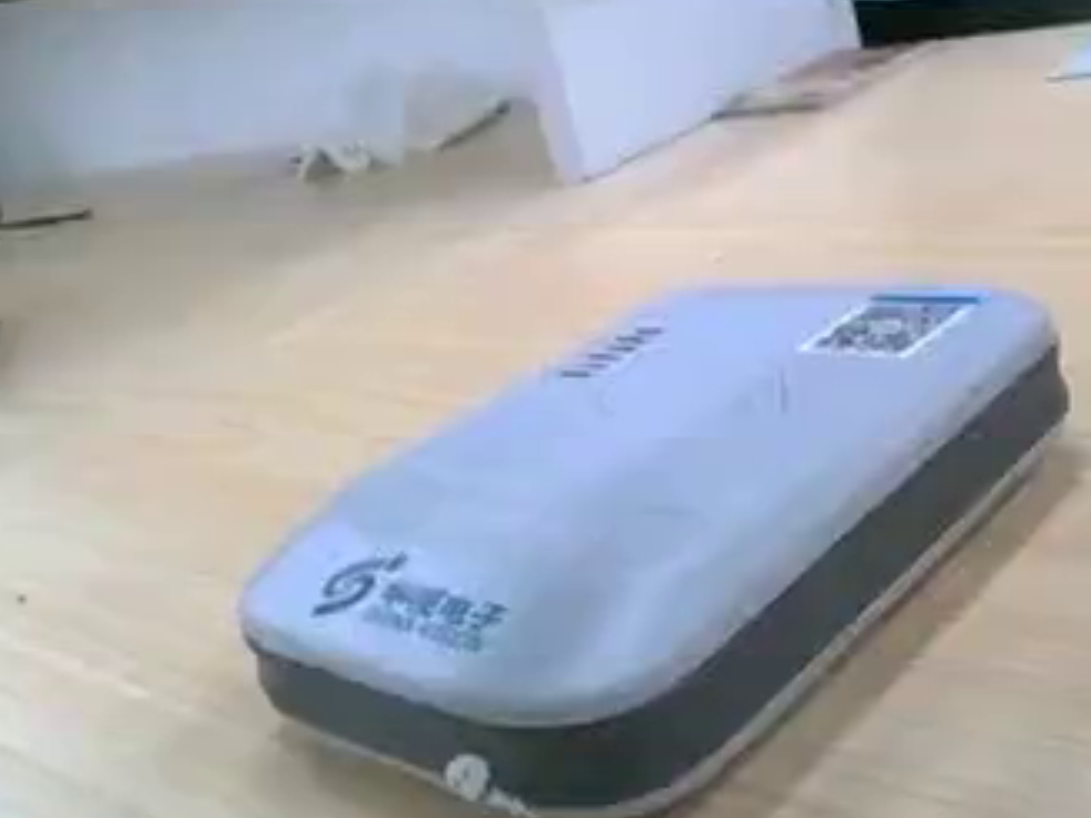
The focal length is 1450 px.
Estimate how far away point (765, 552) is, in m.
0.186
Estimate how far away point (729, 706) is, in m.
0.177
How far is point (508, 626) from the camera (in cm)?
18.2
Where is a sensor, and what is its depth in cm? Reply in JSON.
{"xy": [662, 519], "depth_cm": 19.5}
